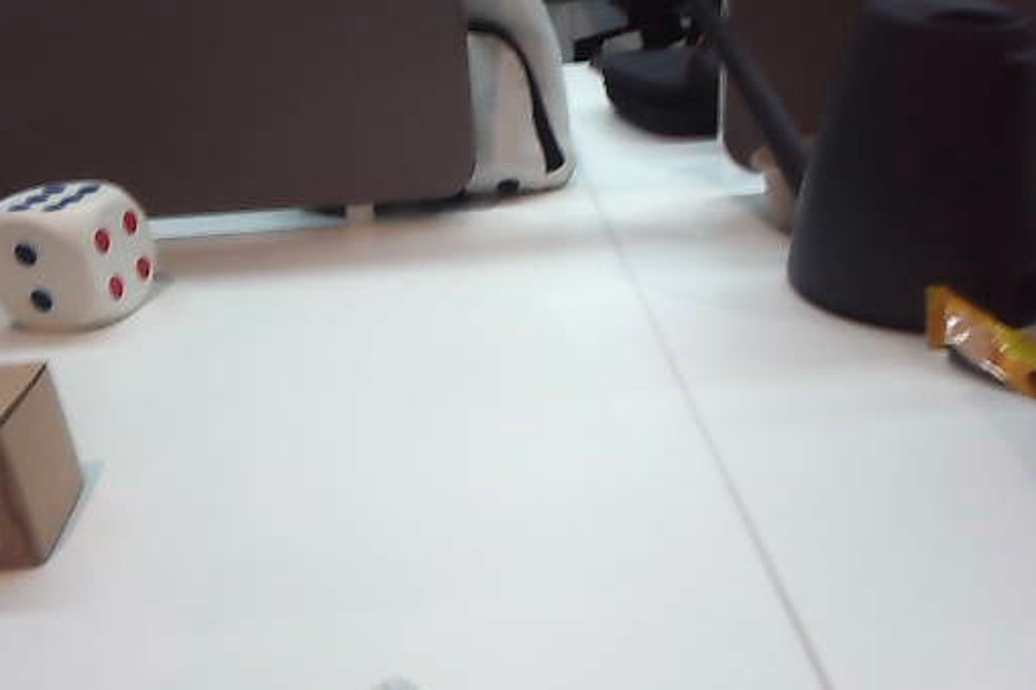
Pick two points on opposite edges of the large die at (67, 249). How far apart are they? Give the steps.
True span: about 9.9 cm
Opposite edges: (67, 184), (67, 328)
Span in pixels = 328 - 184 = 144 px
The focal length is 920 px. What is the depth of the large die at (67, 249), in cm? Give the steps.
Depth = focal length * true span / span in pixels = 920 * 9.9 / 144 = 63.2 cm
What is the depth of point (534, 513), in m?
0.40
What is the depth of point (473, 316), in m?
0.59
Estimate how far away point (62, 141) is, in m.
0.73
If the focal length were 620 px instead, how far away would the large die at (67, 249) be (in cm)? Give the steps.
Depth = focal length * true span / span in pixels = 620 * 9.9 / 144 = 42.6 cm
